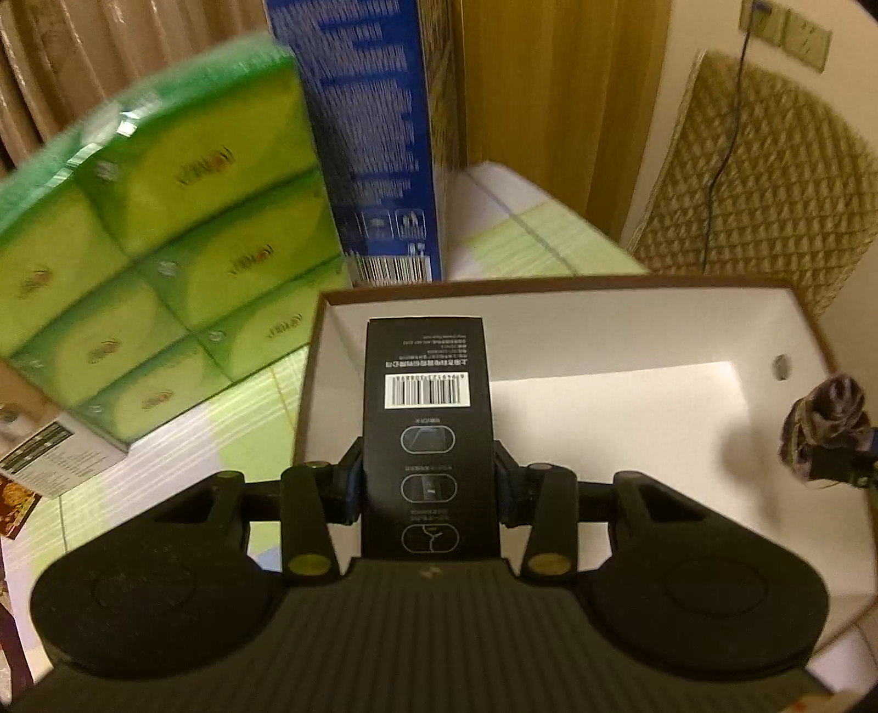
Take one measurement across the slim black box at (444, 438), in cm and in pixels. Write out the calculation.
Real size ≈ 3.9 cm
Opposite edges: (360, 440), (494, 437)
Size in the image = √((494 − 360)² + (440 − 437)²) = 134 px
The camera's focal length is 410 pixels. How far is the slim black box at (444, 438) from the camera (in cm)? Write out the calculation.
Depth = focal length × real size ÷ size in the image = 410 × 3.9 ÷ 134 = 11.9 cm
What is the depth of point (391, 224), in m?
0.31
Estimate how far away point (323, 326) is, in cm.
22.8
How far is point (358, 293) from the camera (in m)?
0.23
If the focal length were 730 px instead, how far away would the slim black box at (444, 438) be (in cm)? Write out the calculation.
Depth = focal length × real size ÷ size in the image = 730 × 3.9 ÷ 134 = 21.2 cm
